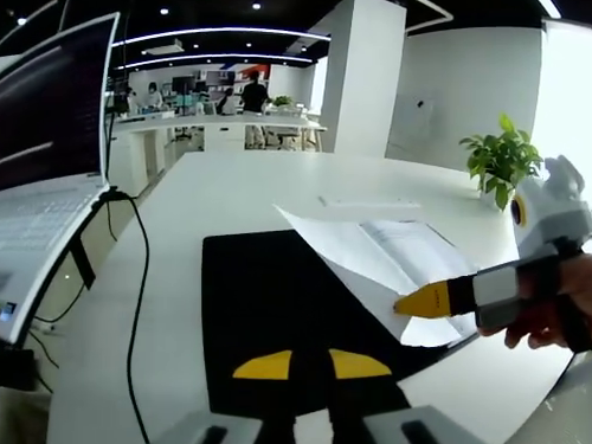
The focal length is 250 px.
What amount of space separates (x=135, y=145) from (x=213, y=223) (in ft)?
7.620

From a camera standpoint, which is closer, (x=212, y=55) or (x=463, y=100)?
(x=463, y=100)

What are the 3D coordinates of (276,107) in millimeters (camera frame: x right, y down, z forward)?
(-423, -2369, 4757)

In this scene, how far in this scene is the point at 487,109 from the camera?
1.961m

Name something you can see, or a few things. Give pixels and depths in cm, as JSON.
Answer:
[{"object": "green plant", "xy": [502, 161], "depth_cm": 65.7}]

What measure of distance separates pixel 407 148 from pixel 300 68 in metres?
4.617

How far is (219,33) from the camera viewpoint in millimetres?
4597

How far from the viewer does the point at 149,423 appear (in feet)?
0.459

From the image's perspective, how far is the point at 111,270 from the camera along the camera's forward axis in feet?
1.038

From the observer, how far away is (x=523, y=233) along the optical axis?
13.7 cm

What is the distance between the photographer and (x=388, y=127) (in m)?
2.967

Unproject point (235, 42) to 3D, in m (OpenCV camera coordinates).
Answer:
(-1.640, -4.691, 5.112)

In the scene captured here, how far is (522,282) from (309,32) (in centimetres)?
584.5

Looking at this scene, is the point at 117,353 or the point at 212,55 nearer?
the point at 117,353

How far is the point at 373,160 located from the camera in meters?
1.125

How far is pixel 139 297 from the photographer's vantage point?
27.8 cm

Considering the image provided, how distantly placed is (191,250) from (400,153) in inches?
145.94

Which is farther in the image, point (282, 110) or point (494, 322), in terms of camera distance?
point (282, 110)
